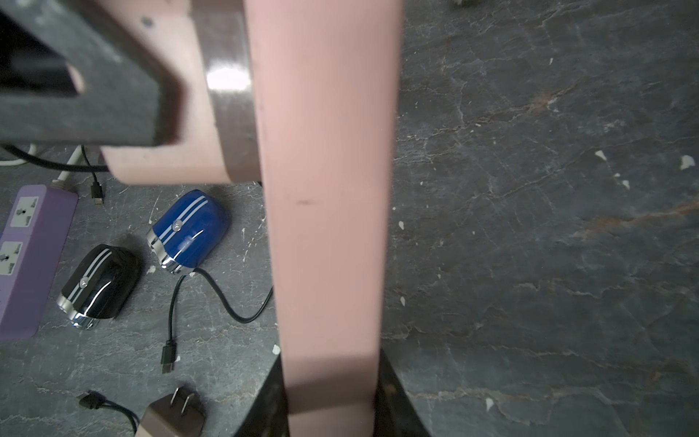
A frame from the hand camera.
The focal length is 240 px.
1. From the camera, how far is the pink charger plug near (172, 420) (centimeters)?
18.6 centimeters.
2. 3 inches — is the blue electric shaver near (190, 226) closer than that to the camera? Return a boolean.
False
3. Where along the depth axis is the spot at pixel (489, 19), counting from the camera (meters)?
0.238 meters.
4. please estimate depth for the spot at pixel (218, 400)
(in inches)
8.1 inches.
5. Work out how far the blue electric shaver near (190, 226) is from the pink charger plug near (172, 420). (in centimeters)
14.0 centimeters.
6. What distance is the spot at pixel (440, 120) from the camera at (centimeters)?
22.3 centimeters.
